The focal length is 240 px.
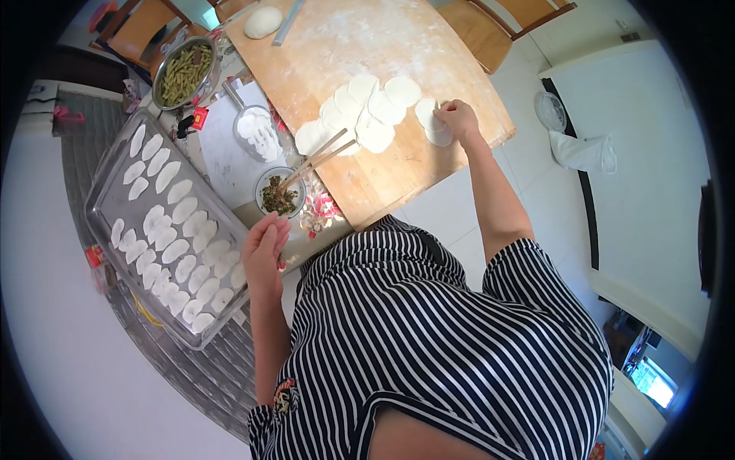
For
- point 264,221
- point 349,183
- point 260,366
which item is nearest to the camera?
point 260,366

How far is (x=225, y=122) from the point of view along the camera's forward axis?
1.592 feet

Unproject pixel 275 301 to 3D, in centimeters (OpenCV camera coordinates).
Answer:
(-13.2, 10.2, 35.0)

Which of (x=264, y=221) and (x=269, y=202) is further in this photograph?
(x=269, y=202)

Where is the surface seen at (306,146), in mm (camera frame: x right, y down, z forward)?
(-112, -199, 477)

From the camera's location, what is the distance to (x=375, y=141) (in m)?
0.484

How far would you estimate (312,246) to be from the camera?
1.889 feet

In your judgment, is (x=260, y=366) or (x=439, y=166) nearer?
(x=260, y=366)

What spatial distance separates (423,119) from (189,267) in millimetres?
696

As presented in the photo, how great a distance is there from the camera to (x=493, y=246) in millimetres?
341

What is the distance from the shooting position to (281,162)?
0.528 meters

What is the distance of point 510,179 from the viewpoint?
4.464 feet

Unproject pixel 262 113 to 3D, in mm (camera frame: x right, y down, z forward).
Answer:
(-227, -295, 472)

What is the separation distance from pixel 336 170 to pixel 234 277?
1.235 feet

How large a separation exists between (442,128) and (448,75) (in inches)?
6.15

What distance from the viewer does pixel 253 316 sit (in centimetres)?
33.0

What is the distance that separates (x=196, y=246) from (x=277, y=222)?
30.3cm

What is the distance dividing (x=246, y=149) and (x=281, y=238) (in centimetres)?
25.5

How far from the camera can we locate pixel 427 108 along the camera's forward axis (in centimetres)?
46.8

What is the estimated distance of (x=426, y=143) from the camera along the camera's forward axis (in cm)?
49.8

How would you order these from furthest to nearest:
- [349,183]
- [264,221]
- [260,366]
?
[349,183], [264,221], [260,366]

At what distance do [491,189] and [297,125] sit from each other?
41.6 cm
